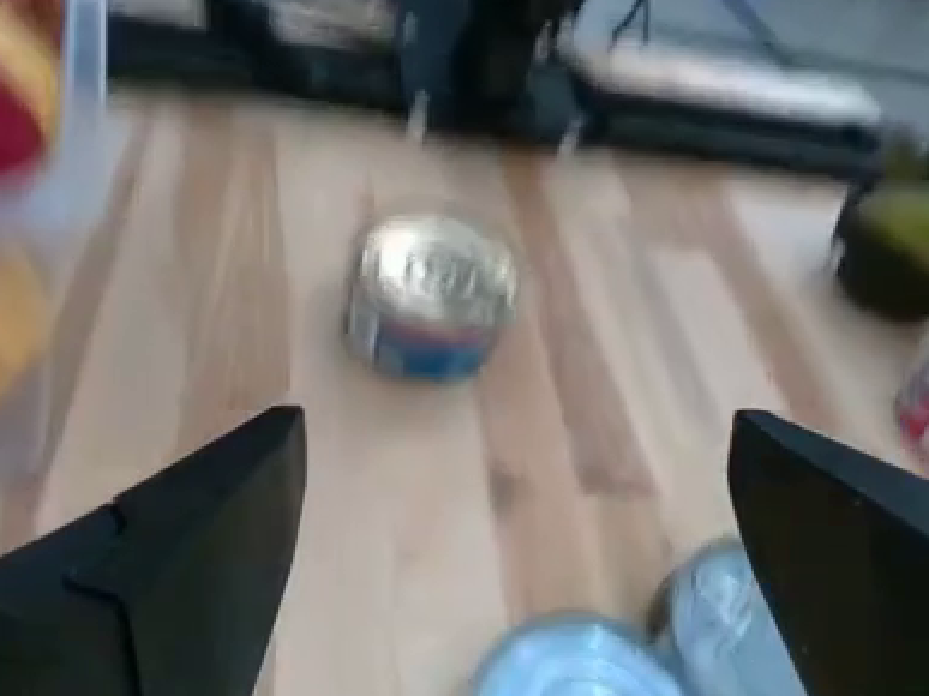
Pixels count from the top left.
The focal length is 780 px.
Input: Measured side to side, is the tin can at x=435, y=270 larger than 20 centimeters?
1) No 2) Yes
Output: 1
